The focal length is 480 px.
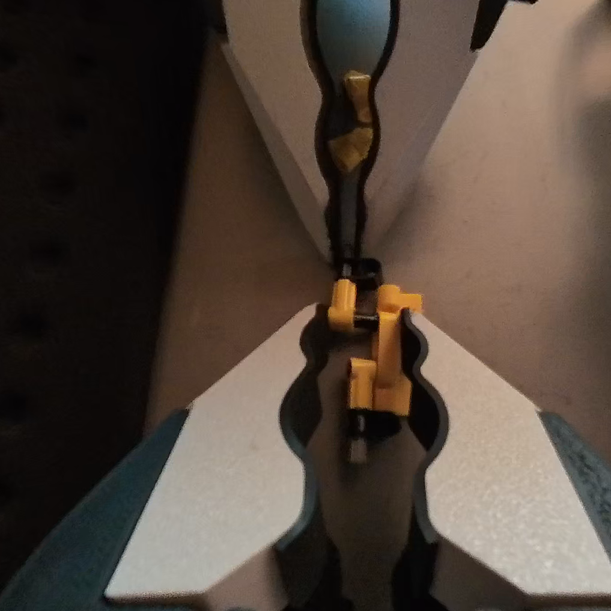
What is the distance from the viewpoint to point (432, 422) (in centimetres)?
9.5

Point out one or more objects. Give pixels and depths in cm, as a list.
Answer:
- black connector [360,268]: 15.6 cm

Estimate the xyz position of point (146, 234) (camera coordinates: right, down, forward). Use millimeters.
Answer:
(-46, -20, 160)

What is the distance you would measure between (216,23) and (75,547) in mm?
116

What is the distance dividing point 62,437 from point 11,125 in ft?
0.31

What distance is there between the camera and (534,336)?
0.492ft

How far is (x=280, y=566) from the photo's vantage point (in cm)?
6.6

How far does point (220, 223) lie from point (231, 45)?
5.7cm

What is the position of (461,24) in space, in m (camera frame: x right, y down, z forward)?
(0.038, -0.064, 0.118)

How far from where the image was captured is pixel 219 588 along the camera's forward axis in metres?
0.06

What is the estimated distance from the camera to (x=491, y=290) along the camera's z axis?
0.16m

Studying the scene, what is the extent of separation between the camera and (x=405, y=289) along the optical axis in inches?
6.27

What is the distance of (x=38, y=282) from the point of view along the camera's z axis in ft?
0.48

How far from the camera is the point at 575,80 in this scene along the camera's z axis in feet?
0.61
